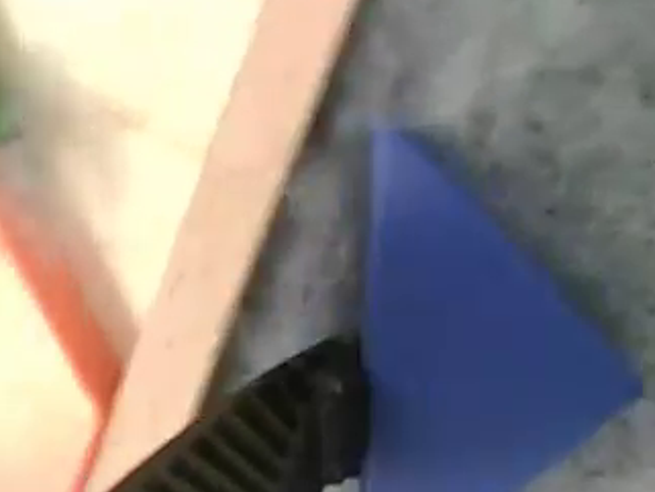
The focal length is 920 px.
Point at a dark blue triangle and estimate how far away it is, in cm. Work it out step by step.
Location: (492, 380)
Opposite edges: (365, 367), (633, 370)
Apparent size = sqrt((633 - 365)**2 + (370 - 367)**2) = 268 px
Physical size ~ 3.3 cm
Distance from the camera = focal length * physical size / apparent size = 920 * 3.3 / 268 = 11.3 cm
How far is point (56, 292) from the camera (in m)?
0.111
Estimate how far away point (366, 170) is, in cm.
11.6
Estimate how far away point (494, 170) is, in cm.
11.5
